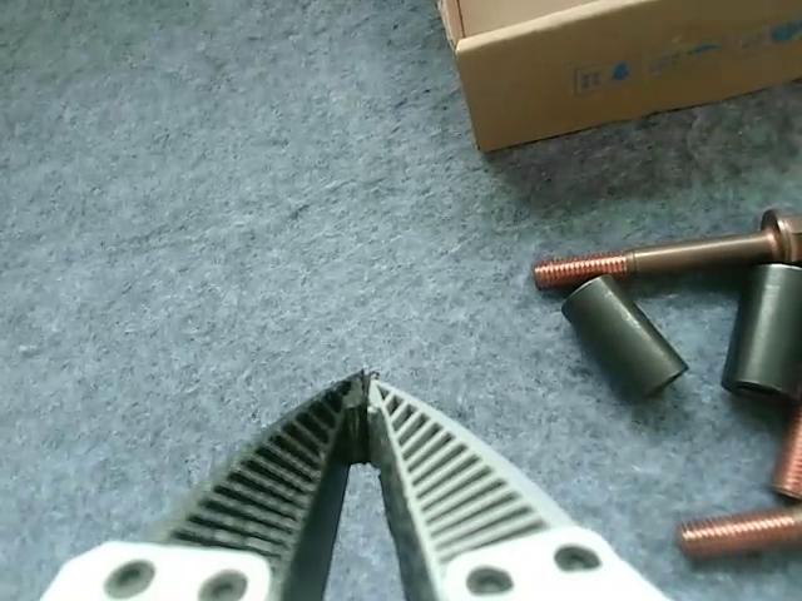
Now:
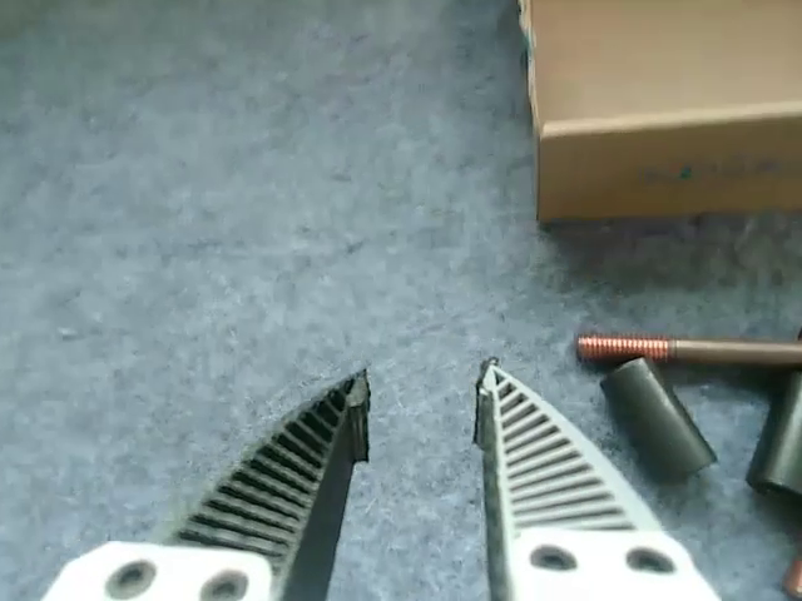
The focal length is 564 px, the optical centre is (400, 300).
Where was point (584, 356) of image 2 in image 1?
[543, 285]
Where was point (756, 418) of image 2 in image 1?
[726, 320]
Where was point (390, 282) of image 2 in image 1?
[339, 243]
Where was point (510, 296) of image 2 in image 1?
[462, 236]
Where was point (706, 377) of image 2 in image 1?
[670, 285]
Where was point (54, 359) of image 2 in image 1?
[20, 378]
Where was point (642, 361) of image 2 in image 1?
[600, 280]
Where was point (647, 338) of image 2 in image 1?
[604, 256]
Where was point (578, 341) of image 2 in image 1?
[535, 271]
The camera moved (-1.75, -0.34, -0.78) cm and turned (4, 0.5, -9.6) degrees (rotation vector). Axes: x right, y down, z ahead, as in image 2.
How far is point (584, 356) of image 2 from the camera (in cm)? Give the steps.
In image 1: (543, 285)
Lens distortion: small
Corrected for the turn = (543, 285) rotated by (-4, -0.5, 9.6) degrees = (535, 348)
Parallax in x = 535 − 584 = -49 px
Pixels from centre = 535 − 400 = 135 px
Depth = (focal length × move right − pixels from centre × move ahead) / parallax = (564 × (-1.75) − 135 × (-0.78)) / (-49) = (-987 − (-105.3)) / (-49) = -881.7 / (-49) = 18.0 cm
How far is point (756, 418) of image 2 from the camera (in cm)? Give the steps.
In image 1: (726, 320)
Lens distortion: small
Corrected for the turn = (726, 320) rotated by (-4, -0.5, 9.6) degrees = (711, 413)
Parallax in x = 711 − 756 = -45 px
Pixels from centre = 711 − 400 = 311 px
Depth = (focal length × move right − pixels from centre × move ahead) / parallax = (564 × (-1.75) − 311 × (-0.78)) / (-45) = (-987 − (-242.58)) / (-45) = -744.42 / (-45) = 16.5 cm
